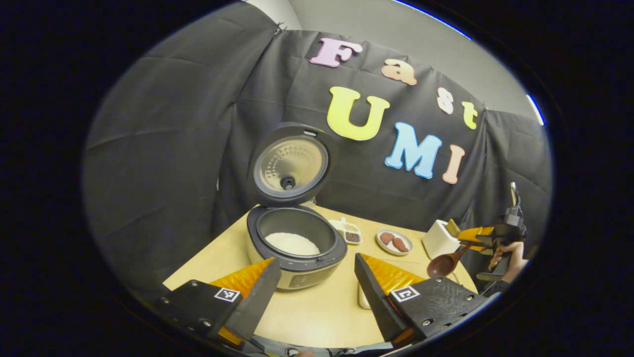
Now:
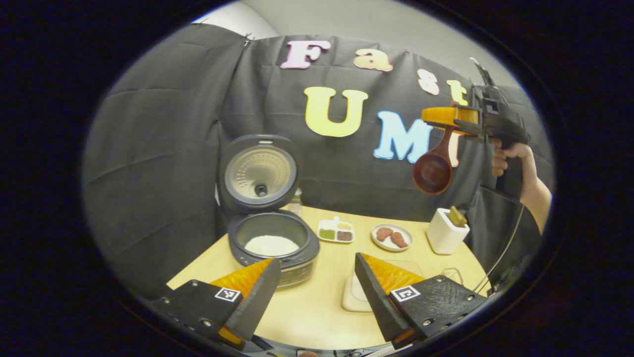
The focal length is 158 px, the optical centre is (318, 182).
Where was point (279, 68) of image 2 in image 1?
[308, 62]
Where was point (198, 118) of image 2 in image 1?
[215, 97]
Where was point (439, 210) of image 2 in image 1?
[437, 221]
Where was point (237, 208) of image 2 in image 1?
[259, 199]
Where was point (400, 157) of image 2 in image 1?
[408, 168]
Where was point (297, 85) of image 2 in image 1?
[324, 82]
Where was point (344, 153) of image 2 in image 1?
[358, 157]
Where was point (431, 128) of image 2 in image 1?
[439, 145]
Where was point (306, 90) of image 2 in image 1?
[332, 89]
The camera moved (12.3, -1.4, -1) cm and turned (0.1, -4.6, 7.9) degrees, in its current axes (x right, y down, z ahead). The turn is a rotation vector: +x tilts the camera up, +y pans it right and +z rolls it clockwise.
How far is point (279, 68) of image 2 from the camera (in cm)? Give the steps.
In image 1: (308, 62)
Lens distortion: too large to triangulate
Estimated depth ≈ 69.8 cm
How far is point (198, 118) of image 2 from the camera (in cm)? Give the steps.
In image 1: (215, 97)
Lens distortion: too large to triangulate
Estimated depth ≈ 61.2 cm
